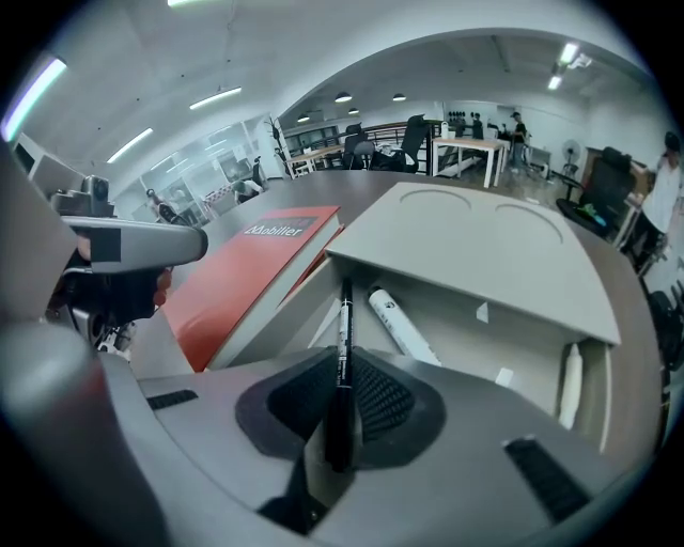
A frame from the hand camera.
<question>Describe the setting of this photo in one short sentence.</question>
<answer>It is a large indoor workspace with white walls, desks and chairs.</answer>
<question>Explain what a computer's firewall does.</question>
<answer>It monitors network traffic and blocks connections that aren't allowed.</answer>
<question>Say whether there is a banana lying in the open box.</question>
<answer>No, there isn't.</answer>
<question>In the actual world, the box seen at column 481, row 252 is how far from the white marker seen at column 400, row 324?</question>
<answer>3.1 inches</answer>
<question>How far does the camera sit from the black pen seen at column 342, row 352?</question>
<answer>4.2 inches</answer>
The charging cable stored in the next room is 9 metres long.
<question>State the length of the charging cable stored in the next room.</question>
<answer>9 metres</answer>
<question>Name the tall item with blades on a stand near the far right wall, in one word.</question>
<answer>Fan</answer>
